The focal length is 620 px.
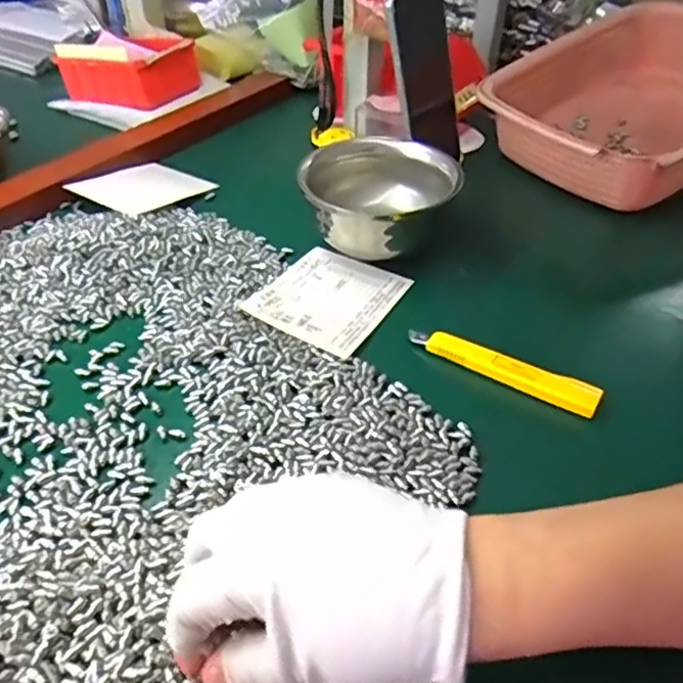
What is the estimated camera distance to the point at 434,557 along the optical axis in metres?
0.222

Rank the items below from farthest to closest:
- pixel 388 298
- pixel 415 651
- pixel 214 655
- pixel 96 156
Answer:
pixel 96 156, pixel 388 298, pixel 214 655, pixel 415 651

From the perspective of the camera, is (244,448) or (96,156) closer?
(244,448)

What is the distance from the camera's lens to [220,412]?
38.0 cm

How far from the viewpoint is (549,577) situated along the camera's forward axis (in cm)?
21.9

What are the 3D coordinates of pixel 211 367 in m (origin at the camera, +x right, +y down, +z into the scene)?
(-0.086, 0.017, 0.411)

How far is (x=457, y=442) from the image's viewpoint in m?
0.363

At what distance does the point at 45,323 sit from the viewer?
0.444 metres

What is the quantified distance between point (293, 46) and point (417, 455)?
57.7 cm

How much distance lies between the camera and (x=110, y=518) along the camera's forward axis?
326 millimetres

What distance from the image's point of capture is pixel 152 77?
2.201 ft

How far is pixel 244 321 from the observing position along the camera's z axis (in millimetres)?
436

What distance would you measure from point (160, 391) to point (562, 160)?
39.9 cm

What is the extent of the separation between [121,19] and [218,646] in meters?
0.765

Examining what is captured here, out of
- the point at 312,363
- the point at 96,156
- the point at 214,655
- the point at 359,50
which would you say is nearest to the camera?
the point at 214,655

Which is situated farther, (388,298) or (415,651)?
(388,298)

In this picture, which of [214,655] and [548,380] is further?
[548,380]

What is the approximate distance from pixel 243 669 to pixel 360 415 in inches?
6.65

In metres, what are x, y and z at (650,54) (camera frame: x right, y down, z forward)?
(0.349, -0.323, 0.698)

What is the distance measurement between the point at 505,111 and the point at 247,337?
33.5 cm

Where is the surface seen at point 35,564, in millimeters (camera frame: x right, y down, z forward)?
(-149, 109, 302)

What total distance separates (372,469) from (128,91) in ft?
1.751

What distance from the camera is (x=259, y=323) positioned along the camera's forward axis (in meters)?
0.436
